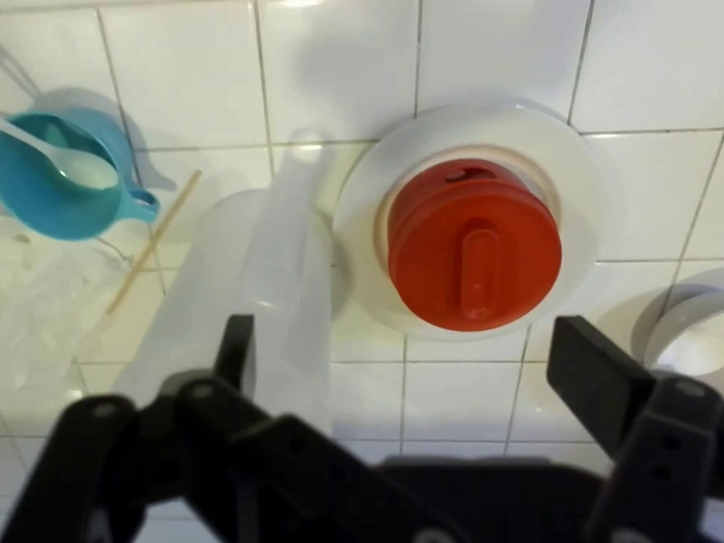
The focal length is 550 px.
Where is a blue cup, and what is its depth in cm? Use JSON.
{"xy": [70, 212], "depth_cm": 43.6}
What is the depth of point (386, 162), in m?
0.424
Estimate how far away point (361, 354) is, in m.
0.547
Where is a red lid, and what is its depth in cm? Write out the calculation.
Position in the image: (472, 228)
Opposite edges: (388, 247), (560, 243)
Apparent size = sqrt((560 - 388)^2 + (247 - 243)^2) = 172 px
True size: about 11.2 cm
Distance from the camera = focal length * true size / apparent size = 550 * 11.2 / 172 = 35.8 cm
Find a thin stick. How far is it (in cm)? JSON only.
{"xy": [197, 174], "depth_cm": 45.4}
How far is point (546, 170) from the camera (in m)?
0.422
